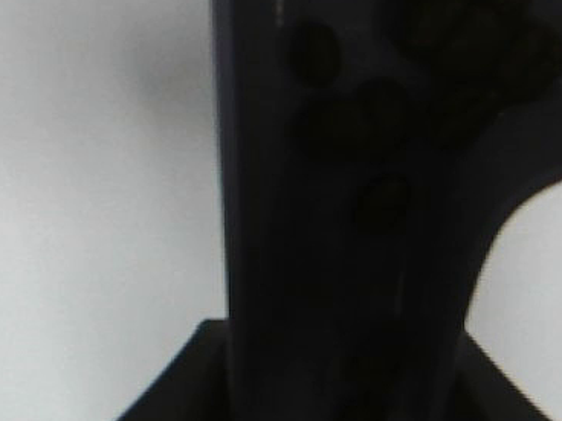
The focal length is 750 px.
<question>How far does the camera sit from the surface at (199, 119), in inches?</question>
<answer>Approx. 6.5 in</answer>
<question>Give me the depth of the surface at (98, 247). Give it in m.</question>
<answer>Approx. 0.181 m</answer>
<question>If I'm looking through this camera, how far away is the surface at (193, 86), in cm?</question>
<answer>Approx. 16.2 cm</answer>
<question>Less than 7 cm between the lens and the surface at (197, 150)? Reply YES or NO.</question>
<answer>NO</answer>
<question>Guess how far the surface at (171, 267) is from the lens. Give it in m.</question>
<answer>Approx. 0.184 m</answer>
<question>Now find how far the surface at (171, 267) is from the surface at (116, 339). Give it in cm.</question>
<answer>Approx. 2.5 cm</answer>
